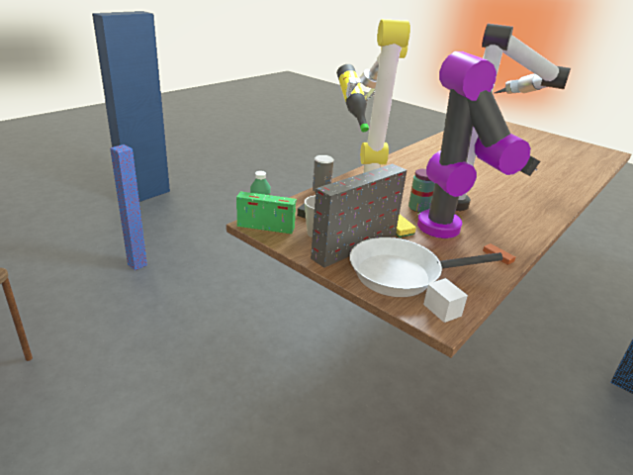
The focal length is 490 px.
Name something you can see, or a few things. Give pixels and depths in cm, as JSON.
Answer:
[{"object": "bottle", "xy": [355, 96], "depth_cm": 187.3}, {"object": "pan", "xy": [404, 265], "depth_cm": 135.3}, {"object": "box", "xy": [356, 212], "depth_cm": 131.4}, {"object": "jar", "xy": [420, 192], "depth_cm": 160.4}]

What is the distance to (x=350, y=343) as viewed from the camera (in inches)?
92.90

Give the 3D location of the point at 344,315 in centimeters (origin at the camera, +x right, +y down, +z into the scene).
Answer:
(14.5, 40.1, 254.1)

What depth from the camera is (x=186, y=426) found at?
74.87 inches

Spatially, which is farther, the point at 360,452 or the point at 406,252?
the point at 360,452

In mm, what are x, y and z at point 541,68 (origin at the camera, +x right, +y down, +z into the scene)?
(699, -524, 1530)

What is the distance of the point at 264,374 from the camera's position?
2.155 meters

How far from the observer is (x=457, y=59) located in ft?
4.237

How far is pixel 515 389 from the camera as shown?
218.2 cm

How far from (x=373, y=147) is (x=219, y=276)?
4.806 ft

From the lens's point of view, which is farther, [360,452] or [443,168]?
[360,452]

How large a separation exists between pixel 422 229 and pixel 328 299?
120.6cm

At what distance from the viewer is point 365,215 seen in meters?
1.348

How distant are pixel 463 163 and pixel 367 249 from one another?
36.9 cm

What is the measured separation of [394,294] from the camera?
1.224 metres

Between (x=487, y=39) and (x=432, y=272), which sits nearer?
(x=432, y=272)

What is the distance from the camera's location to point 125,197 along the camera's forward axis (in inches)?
98.96

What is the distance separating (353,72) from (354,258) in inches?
36.75
